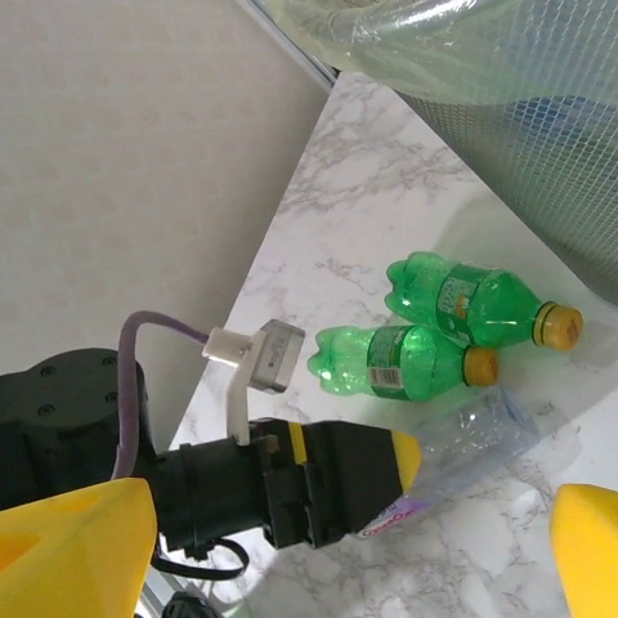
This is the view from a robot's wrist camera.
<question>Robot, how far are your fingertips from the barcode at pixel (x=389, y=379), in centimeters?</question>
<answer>30.5</answer>
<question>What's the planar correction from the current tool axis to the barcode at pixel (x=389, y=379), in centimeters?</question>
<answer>right: 2.7; down: 14.0</answer>
